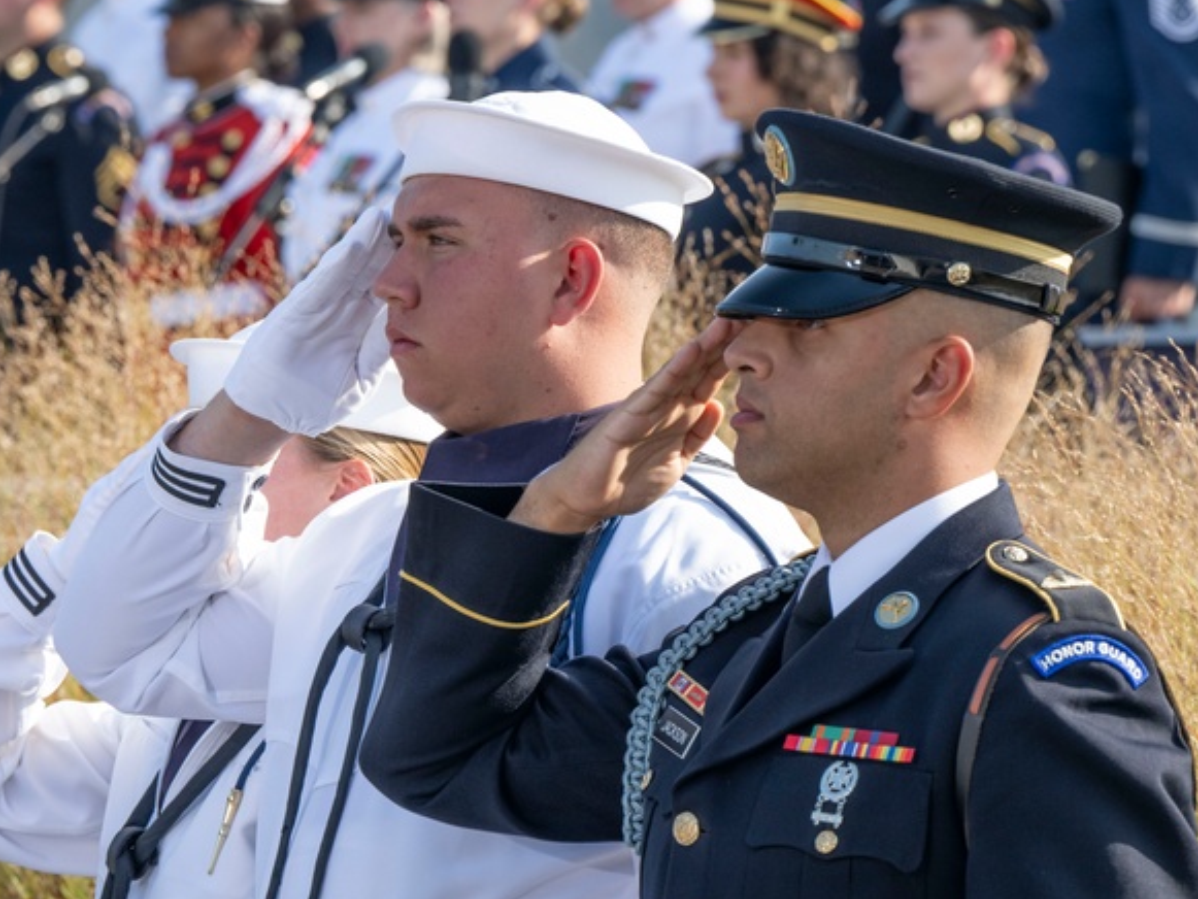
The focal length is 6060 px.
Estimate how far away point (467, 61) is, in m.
15.180
